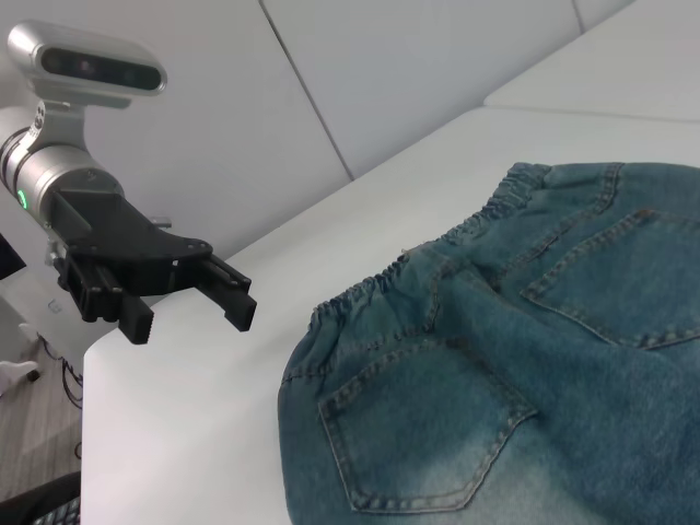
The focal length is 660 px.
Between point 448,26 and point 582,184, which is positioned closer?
point 582,184

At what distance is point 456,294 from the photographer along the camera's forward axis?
0.475m

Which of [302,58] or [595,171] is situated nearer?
[595,171]

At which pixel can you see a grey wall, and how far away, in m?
(382, 77), 0.869 m

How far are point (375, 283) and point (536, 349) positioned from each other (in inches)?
7.32

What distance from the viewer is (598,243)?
0.476 metres

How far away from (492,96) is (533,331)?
595 millimetres

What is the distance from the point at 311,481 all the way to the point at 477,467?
107 mm

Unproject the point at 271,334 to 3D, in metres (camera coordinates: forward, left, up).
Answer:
(0.619, 0.080, -0.065)

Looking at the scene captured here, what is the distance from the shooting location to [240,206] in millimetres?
859

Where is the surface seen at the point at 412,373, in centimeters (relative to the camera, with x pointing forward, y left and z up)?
(44.4, -3.7, -7.3)

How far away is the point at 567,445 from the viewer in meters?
0.337

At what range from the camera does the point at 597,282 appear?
441 millimetres

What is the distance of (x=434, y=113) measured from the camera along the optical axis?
35.99 inches

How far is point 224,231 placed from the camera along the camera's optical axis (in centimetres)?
86.2

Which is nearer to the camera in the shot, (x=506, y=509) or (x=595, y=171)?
(x=506, y=509)

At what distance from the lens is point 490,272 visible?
51.1cm

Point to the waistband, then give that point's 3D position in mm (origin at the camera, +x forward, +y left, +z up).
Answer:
(373, 287), at (549, -13, -19)

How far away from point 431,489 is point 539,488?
59 millimetres
